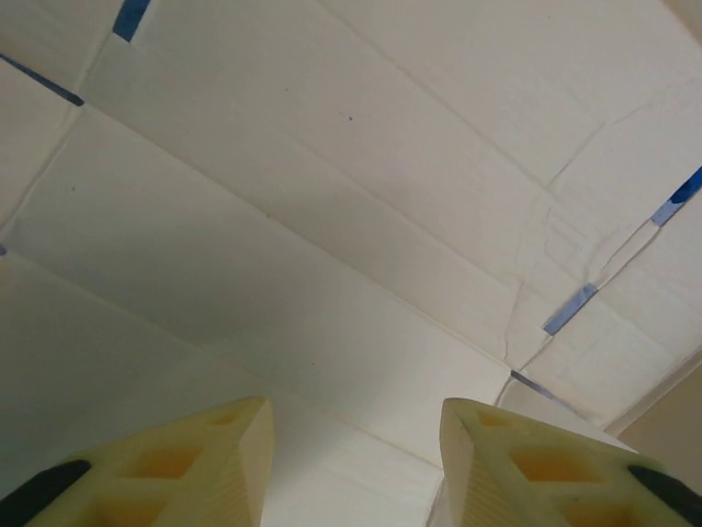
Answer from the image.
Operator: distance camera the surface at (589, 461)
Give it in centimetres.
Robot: The distance from the camera to the surface at (589, 461) is 6 cm.
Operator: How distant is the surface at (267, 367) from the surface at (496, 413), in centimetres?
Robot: The surface at (267, 367) lies at a distance from the surface at (496, 413) of about 7 cm.
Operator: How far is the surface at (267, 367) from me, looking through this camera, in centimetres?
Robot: The surface at (267, 367) appears at a camera distance of 12 cm.
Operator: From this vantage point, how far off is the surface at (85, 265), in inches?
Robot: The estimated depth of the surface at (85, 265) from the camera is 4 in.
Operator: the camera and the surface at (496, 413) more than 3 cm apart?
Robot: yes
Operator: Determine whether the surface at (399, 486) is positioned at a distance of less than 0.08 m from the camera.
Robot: no
